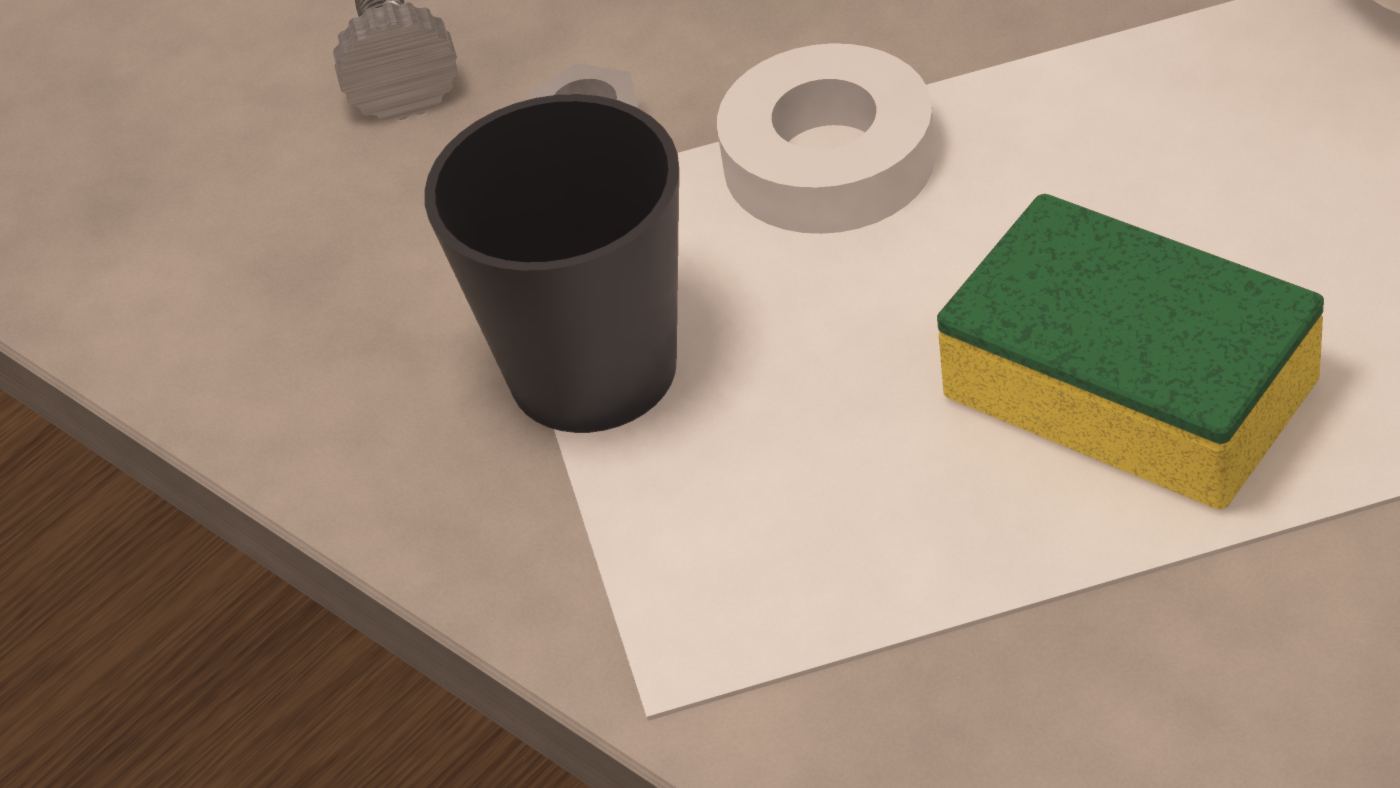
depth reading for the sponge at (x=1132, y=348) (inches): 29
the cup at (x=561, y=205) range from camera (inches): 31
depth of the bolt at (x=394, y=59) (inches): 35
